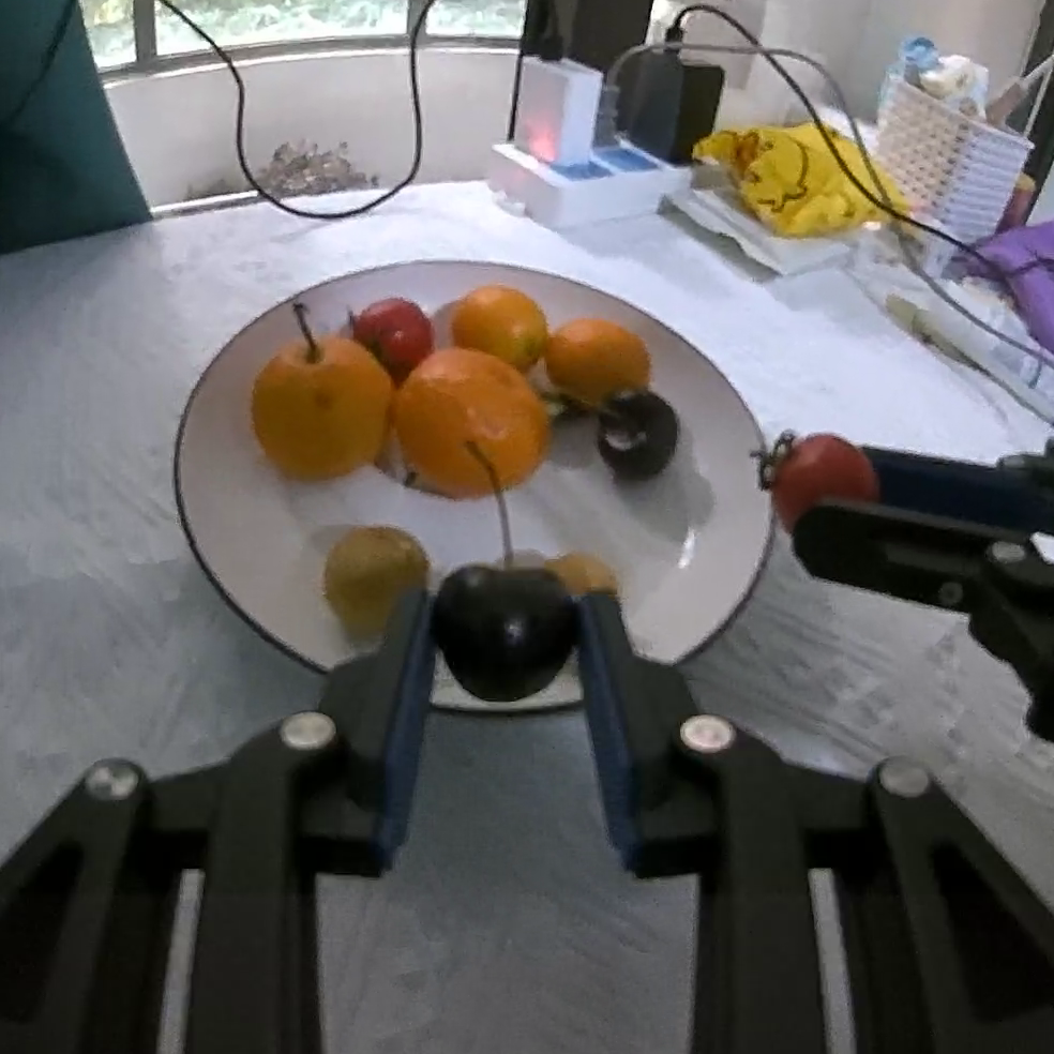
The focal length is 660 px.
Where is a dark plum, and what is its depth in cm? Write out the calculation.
Location: (637, 433)
Endpoints: (627, 393), (649, 480)
Span in the image = √((649 − 627)² + (480 − 393)²) = 90 px
Actual span ≈ 2.8 cm
Depth = focal length × actual span ÷ span in the image = 660 × 2.8 ÷ 90 = 20.5 cm
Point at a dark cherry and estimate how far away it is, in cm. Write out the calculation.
Location: (507, 631)
Endpoints: (491, 564), (520, 698)
Span in the image = √((520 − 491)² + (698 − 564)²) = 137 px
Actual span ≈ 2.4 cm
Depth = focal length × actual span ÷ span in the image = 660 × 2.4 ÷ 137 = 11.6 cm
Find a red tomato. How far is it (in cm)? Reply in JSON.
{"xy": [396, 334], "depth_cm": 21.3}
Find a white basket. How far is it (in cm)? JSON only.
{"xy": [951, 168], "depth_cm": 34.7}
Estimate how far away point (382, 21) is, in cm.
154.9
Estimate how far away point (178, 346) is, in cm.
23.8
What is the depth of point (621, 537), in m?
0.196
